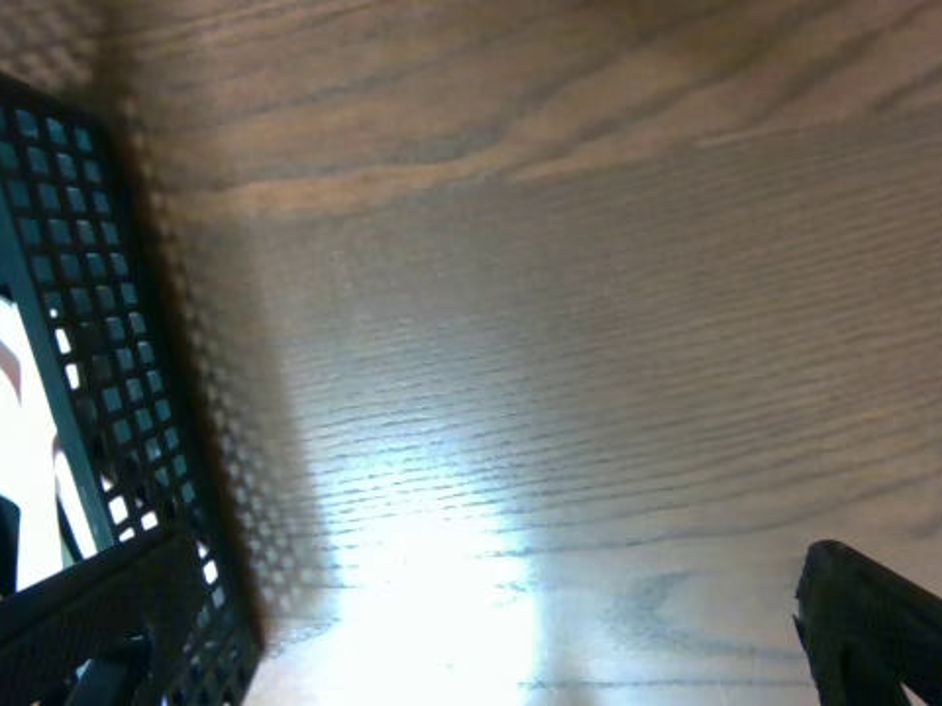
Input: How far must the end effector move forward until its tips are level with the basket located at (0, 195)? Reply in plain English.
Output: Along where the gripper points, the separation between its tips and the basket located at (0, 195) is 0.115 m.
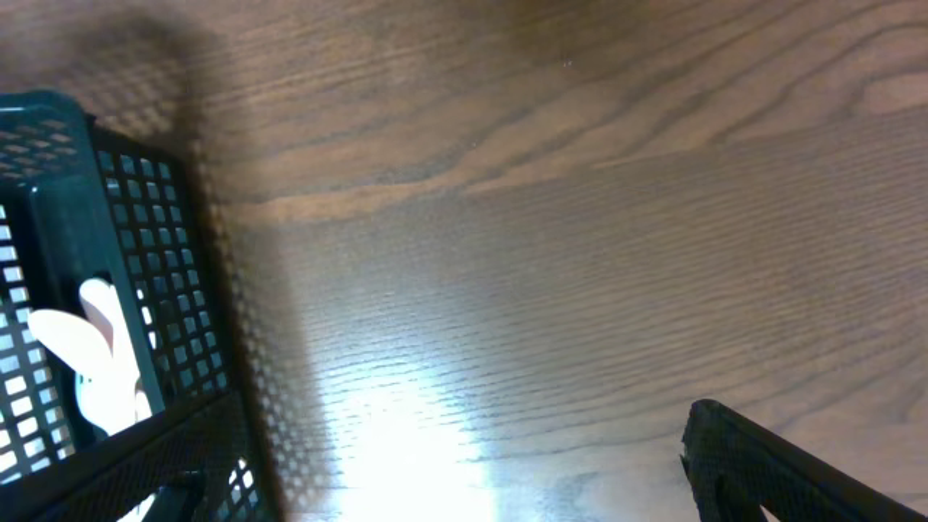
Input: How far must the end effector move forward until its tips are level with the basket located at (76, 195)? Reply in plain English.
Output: Along where the gripper points, the separation between its tips and the basket located at (76, 195) is 0.199 m.
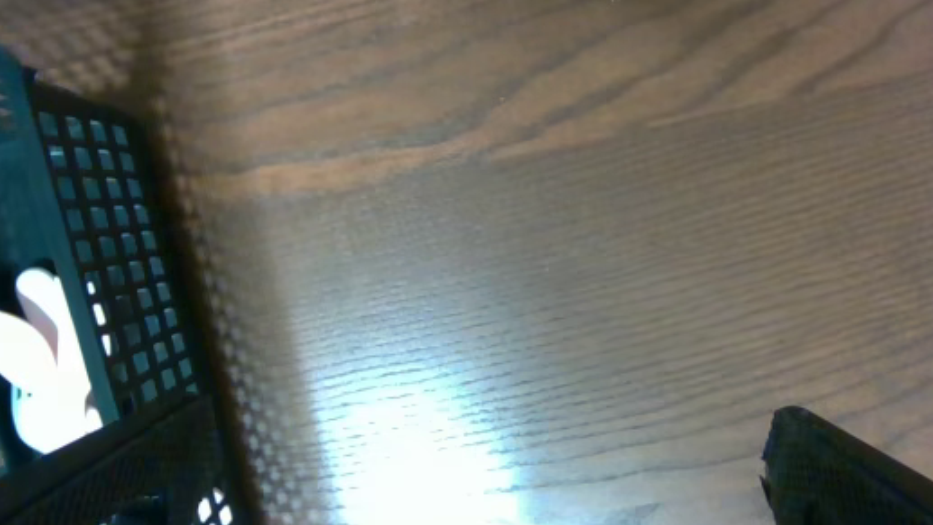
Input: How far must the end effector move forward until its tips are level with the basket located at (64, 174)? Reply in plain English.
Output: Along where the gripper points, the separation between its tips and the basket located at (64, 174) is 0.128 m.
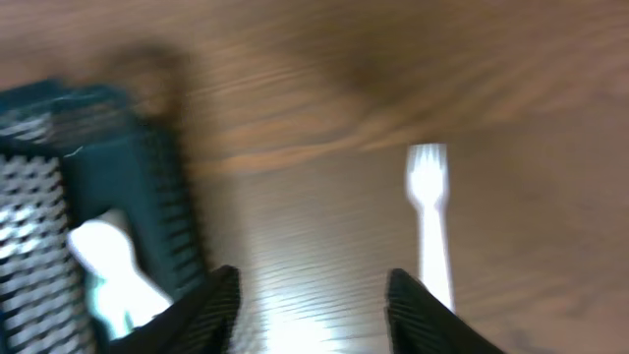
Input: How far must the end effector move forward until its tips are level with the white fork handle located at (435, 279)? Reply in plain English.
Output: Along where the gripper points, the separation between its tips and the white fork handle located at (435, 279) is 0.144 m.
